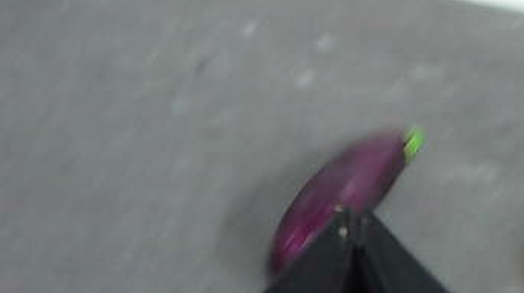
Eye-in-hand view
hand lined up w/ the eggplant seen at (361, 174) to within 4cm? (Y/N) N
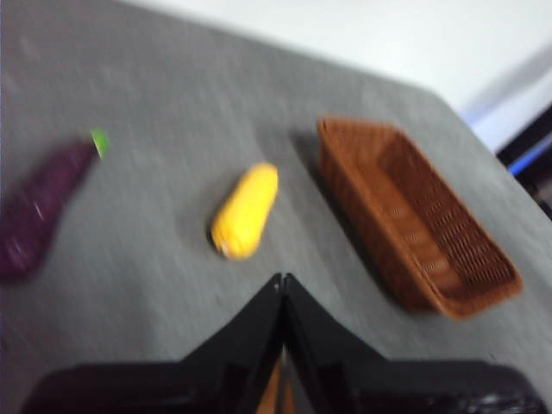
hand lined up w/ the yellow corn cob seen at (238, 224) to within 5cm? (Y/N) N
